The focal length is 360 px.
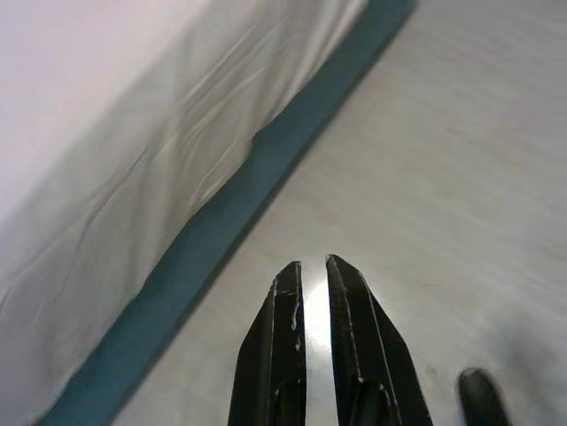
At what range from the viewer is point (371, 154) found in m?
0.830

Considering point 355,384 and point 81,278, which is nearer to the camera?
point 355,384

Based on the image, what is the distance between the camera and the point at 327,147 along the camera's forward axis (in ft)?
2.749

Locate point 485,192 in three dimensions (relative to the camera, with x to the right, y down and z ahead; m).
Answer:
(0.448, -0.048, 0.806)

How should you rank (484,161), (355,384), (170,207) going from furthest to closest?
(484,161), (170,207), (355,384)

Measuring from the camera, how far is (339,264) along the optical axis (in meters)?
0.098

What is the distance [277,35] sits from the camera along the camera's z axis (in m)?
0.384

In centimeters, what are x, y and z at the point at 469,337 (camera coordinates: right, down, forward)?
(33.7, 22.8, 66.1)

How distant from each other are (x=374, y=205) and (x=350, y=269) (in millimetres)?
727

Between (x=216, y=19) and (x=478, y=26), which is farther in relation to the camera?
(x=478, y=26)

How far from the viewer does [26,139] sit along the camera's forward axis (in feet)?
0.899

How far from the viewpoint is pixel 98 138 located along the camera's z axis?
0.943 feet

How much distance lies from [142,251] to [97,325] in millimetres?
99

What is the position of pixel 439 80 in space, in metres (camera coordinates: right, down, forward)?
(0.372, -0.322, 0.869)

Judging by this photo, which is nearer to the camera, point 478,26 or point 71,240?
point 71,240

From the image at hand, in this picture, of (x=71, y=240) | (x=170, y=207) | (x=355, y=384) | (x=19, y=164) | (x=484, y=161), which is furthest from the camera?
(x=484, y=161)

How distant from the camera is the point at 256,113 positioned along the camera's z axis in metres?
0.426

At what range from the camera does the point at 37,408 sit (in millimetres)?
394

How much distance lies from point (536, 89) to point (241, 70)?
0.811 m

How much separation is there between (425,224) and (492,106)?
33.7 cm

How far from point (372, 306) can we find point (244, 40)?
33.3 cm

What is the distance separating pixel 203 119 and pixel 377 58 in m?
0.681

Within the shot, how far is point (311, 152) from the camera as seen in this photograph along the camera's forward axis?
0.836 m
